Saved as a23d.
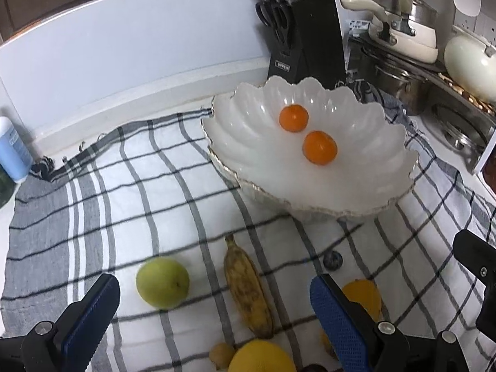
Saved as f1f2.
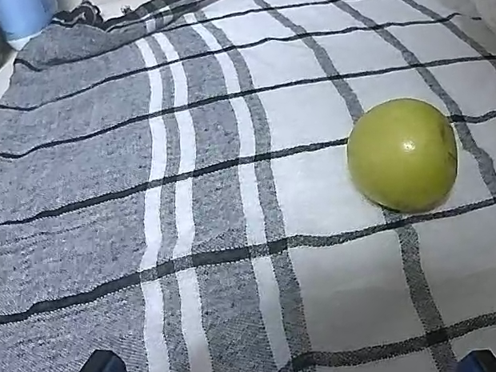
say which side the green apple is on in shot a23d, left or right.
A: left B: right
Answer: A
